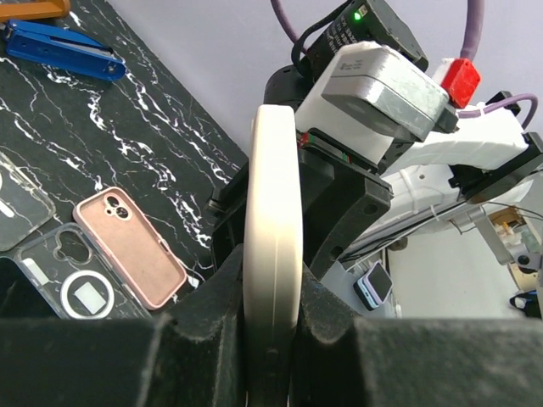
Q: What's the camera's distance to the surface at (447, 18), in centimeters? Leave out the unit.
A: 60.5
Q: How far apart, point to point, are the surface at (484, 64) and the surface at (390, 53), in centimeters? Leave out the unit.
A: 61.2
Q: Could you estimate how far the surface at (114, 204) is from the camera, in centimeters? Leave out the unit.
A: 45.7
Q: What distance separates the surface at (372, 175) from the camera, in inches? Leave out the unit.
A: 8.0
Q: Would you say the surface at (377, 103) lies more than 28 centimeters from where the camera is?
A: No
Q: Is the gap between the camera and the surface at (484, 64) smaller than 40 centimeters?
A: No
